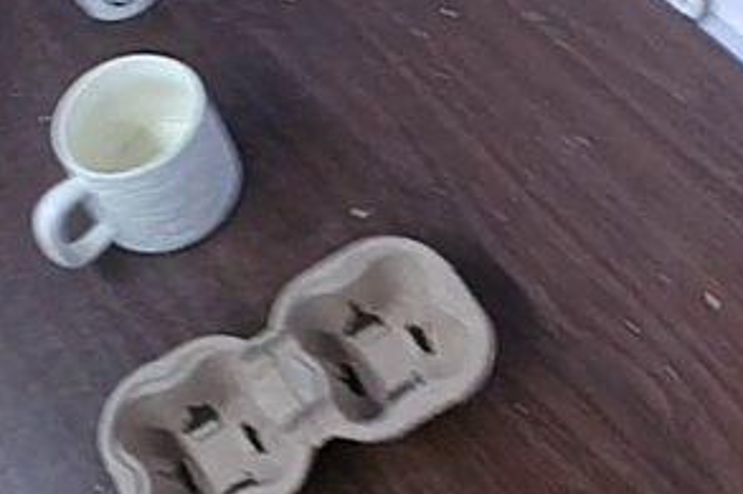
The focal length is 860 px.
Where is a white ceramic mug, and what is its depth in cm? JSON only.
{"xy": [188, 165], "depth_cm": 48.1}
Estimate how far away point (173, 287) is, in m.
0.522
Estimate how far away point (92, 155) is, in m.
0.502
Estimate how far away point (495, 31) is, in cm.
59.4
